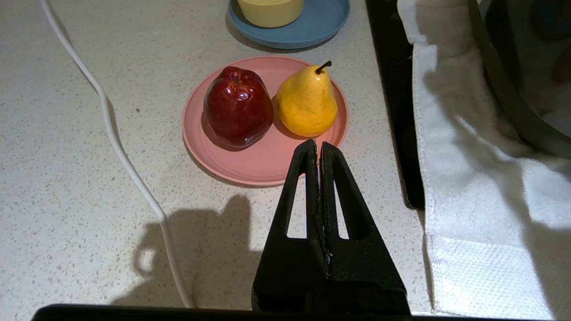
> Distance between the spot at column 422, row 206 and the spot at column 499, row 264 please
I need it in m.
Approximately 0.088 meters.
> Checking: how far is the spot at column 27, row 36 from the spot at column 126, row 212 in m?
Approximately 0.385 meters.
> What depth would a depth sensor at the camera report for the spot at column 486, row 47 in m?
Approximately 0.347 meters.
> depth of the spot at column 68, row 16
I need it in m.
Approximately 0.488 meters.
